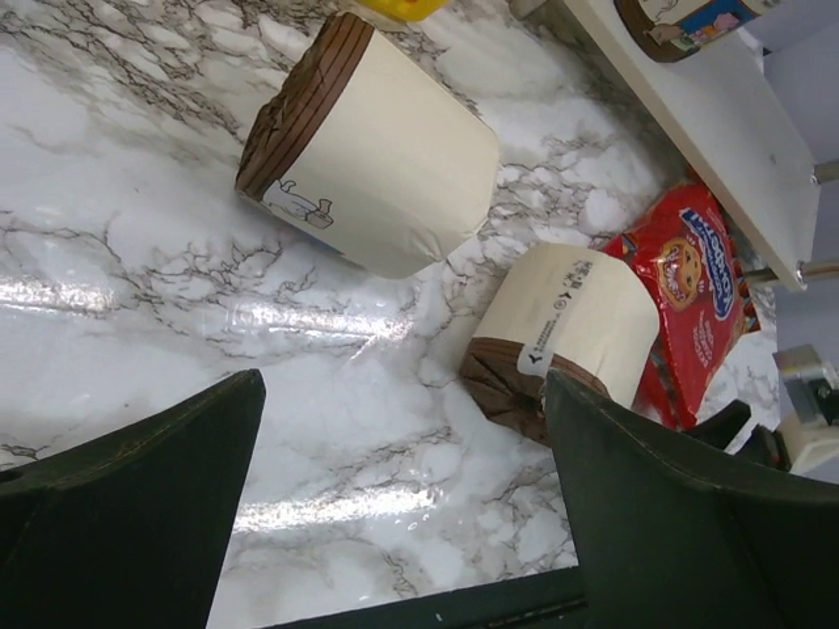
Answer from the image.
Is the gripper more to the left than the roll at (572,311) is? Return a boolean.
true
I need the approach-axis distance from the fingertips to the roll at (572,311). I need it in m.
0.137 m
